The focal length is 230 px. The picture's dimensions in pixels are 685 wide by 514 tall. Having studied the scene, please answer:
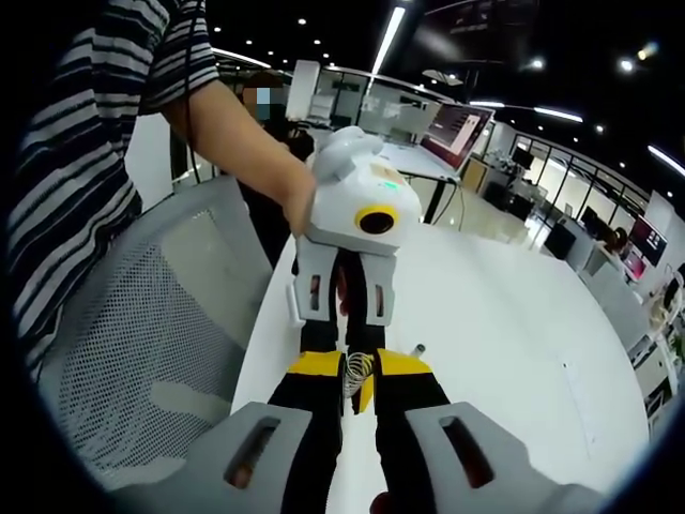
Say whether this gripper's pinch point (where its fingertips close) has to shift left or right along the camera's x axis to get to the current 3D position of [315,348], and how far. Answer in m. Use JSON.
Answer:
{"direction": "left", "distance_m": 0.028}

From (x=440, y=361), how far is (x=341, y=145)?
11.65 inches

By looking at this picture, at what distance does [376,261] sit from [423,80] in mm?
6577

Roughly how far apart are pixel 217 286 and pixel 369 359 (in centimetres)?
20.6

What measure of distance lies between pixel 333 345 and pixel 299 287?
0.154ft

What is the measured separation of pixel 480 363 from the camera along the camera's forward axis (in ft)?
0.925

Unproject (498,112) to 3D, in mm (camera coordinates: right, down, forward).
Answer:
(4056, -3926, 4384)

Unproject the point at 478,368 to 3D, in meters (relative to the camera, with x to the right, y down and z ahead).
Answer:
(0.192, 0.172, 0.273)

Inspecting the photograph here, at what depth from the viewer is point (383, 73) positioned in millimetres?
4561

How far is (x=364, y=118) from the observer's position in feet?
16.671

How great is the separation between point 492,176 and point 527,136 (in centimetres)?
218.1

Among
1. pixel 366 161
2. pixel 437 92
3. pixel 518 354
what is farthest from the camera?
pixel 437 92

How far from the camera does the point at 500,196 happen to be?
14.318 feet

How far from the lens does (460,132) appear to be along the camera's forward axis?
0.582 metres

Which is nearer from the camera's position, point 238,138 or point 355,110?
point 238,138

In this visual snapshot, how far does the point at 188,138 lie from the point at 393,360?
29.2 cm

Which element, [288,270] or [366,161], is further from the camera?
[288,270]

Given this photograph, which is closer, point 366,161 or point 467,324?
point 366,161

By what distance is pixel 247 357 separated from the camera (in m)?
0.233

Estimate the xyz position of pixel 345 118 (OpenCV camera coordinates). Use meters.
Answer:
(-0.164, -3.555, 5.160)

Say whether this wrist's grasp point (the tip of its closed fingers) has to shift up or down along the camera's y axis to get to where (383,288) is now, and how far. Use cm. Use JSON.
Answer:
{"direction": "up", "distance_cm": 3.5}

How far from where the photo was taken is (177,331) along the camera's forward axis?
0.174 metres

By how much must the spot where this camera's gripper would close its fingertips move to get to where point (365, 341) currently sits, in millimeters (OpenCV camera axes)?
(6, 0, 31)

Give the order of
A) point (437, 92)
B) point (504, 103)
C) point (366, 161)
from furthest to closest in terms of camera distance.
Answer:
point (437, 92) → point (504, 103) → point (366, 161)

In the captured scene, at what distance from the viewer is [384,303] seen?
17.4 cm

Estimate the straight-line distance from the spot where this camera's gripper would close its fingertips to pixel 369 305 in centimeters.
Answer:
5.0

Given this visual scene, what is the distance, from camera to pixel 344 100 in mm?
4940
